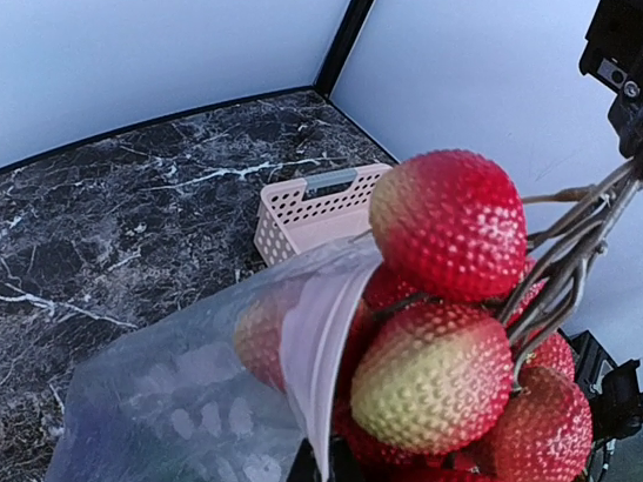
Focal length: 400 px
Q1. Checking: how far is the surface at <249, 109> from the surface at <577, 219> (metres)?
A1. 0.632 metres

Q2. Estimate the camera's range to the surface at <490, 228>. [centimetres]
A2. 8.1 centimetres

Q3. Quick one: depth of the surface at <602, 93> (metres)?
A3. 0.477 metres

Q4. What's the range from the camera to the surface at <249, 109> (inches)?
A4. 25.8 inches

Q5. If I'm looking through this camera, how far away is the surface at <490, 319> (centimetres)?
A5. 8.6 centimetres

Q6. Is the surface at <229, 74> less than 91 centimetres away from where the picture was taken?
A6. yes

